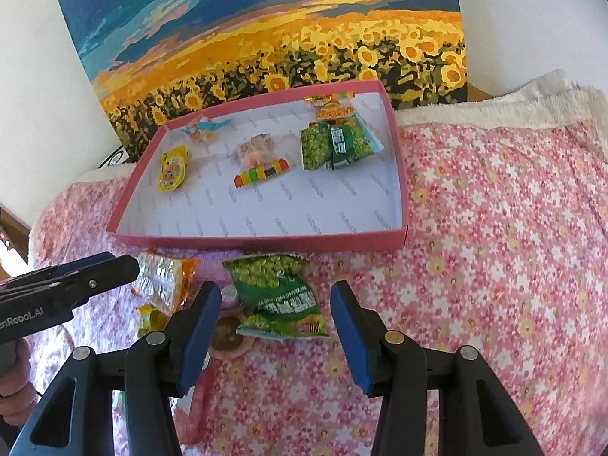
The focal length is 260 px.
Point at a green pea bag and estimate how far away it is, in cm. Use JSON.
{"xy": [270, 286], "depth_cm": 16.2}
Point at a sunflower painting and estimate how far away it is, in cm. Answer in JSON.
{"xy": [180, 22], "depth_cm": 22.6}
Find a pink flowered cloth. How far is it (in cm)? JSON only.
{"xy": [487, 212], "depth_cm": 15.3}
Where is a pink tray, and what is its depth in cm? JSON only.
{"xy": [366, 216], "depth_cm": 19.0}
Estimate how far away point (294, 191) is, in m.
0.223
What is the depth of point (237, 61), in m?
0.254
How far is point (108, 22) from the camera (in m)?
0.222
